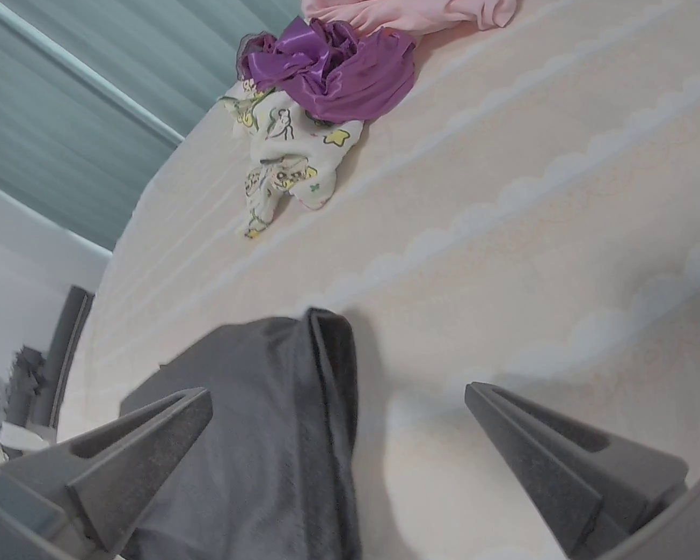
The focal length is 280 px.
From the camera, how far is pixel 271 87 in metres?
0.261

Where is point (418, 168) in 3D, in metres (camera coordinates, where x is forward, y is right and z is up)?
(0.178, 0.047, 0.075)

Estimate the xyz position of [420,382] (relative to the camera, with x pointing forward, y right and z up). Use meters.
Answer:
(0.127, 0.033, -0.048)

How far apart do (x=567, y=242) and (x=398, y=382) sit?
0.103m

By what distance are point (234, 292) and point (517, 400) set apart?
239 millimetres

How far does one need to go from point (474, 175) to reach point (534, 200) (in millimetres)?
40

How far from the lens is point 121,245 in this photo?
977 millimetres

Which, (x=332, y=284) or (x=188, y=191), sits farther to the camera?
(x=188, y=191)

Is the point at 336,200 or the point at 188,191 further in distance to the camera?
the point at 188,191

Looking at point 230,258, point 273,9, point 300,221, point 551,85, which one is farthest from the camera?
point 273,9

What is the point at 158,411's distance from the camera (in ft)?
0.223

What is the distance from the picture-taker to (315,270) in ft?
0.650

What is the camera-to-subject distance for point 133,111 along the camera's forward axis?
1.158 metres

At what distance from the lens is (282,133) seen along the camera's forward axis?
8.53 inches

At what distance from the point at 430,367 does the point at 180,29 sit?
5.531ft

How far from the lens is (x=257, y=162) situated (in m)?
0.269

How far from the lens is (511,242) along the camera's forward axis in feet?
0.411

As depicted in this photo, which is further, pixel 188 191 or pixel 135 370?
pixel 188 191

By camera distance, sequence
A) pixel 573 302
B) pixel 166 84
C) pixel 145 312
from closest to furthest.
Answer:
pixel 573 302
pixel 145 312
pixel 166 84

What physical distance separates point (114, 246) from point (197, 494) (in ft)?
9.168

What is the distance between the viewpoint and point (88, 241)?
1.876 meters

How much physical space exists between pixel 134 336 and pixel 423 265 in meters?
0.498

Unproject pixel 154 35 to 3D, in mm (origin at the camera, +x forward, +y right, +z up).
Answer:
(861, -957, 1191)
